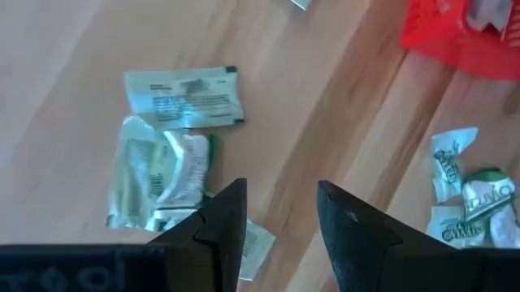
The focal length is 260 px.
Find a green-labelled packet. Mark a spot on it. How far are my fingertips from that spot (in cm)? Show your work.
Where the fingertips would meet: pixel (286, 194), depth ≈ 11.0 cm
Green-labelled packet: pixel (488, 190), depth ≈ 20.7 cm
Ahead = object depth − fingertip depth = 20.7 − 11.0 = 9.7 cm
Right of the fingertips ≈ 17.1 cm
Down from the fingertips ≈ 1.4 cm
Straight-line distance = √(ahead² + right² + down²) = √(9.7² + 17.1² + 1.4²) = 19.7 cm
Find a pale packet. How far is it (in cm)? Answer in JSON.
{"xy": [461, 234], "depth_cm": 20.7}
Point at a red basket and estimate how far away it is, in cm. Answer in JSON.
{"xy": [483, 52], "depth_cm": 15.5}
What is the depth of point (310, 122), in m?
0.174
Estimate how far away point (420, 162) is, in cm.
19.8
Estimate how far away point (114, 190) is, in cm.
14.6
